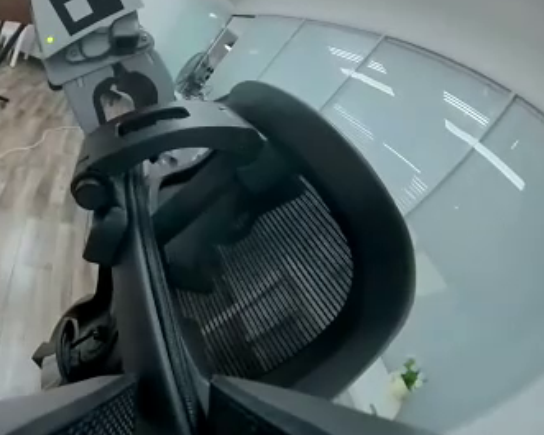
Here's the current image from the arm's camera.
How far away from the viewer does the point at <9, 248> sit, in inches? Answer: 28.7 inches
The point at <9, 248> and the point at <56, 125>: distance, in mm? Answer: 1681 millimeters
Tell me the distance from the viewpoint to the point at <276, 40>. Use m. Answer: 2.742 meters
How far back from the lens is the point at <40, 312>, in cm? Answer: 67.8 centimeters
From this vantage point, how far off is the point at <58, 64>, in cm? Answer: 16.2 centimeters
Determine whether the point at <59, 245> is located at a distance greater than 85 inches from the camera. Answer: no
